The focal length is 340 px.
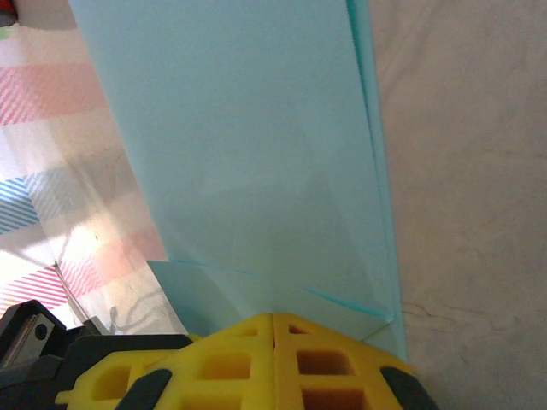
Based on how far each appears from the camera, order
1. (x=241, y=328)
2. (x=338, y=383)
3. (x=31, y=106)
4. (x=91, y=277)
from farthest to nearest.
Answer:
(x=91, y=277) → (x=31, y=106) → (x=241, y=328) → (x=338, y=383)

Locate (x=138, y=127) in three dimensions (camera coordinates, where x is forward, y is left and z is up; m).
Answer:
(0.118, 0.047, 0.028)

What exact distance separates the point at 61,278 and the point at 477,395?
68.4cm

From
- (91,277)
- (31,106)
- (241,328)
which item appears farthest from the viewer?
(91,277)

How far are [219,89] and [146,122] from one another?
0.045 m

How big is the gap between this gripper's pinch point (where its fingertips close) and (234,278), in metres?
0.021

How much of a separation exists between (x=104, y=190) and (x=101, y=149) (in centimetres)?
2.9

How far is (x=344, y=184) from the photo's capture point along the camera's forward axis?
2.38 inches

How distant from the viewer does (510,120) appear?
4.0 cm

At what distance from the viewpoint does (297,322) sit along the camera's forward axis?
0.273 ft

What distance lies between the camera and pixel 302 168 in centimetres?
6.7

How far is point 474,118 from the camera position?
0.138ft

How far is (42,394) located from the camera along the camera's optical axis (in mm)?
96

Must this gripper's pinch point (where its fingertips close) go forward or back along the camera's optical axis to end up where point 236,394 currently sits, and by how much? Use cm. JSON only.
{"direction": "back", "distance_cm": 3.5}

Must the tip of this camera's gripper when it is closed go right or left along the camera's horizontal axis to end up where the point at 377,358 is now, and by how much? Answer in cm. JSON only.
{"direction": "right", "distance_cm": 2.0}

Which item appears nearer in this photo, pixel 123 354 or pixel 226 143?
pixel 226 143

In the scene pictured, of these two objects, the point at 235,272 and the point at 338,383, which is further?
the point at 235,272

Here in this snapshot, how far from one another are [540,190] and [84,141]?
0.194 metres

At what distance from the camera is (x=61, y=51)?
156mm

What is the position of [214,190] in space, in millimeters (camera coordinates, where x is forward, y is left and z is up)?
(94, 16, 4)

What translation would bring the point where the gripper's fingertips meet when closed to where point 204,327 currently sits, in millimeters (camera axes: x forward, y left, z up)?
(42, 28, -14)

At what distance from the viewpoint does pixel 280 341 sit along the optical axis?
74 mm

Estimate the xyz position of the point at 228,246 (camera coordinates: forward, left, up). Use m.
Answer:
(0.099, 0.012, -0.012)

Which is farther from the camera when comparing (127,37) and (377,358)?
(127,37)

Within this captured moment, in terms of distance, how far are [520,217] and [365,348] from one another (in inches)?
1.63

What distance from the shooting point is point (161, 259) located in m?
0.149

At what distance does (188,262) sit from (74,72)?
10.4 centimetres
